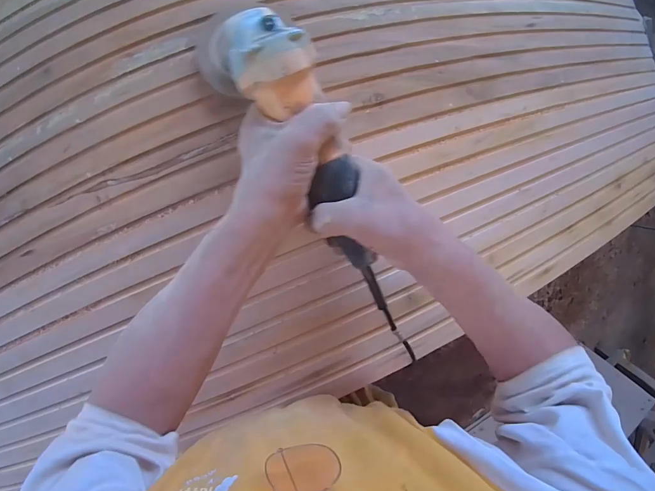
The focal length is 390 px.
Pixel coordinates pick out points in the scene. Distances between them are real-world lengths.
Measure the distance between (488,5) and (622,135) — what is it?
376 mm

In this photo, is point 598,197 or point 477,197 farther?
point 598,197

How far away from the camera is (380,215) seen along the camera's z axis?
0.32 metres

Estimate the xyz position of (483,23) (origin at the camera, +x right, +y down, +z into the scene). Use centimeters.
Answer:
(22.7, -32.1, 46.5)

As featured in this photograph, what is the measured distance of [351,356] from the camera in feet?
1.52

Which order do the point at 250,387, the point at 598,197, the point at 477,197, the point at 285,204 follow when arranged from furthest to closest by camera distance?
the point at 598,197
the point at 477,197
the point at 250,387
the point at 285,204

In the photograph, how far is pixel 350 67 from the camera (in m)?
0.42

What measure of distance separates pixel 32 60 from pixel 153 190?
0.760ft

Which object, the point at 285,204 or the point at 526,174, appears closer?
the point at 285,204

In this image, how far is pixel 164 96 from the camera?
36.8cm

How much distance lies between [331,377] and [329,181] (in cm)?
25.3

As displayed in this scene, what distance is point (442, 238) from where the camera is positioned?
1.057 feet

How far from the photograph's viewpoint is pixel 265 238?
1.010 ft

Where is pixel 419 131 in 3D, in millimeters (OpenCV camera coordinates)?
(114, -142, 460)

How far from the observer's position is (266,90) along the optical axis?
0.31 m

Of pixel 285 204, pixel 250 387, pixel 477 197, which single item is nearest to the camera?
pixel 285 204

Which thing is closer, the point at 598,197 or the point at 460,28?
the point at 460,28

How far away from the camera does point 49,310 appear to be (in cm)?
36.0

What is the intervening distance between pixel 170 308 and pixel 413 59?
400 mm

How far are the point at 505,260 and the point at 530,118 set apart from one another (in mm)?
218

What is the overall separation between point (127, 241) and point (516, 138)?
1.719 feet

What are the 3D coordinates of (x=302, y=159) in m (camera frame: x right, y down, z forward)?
(-0.019, -0.068, 0.302)

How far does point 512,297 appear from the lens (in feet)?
1.01
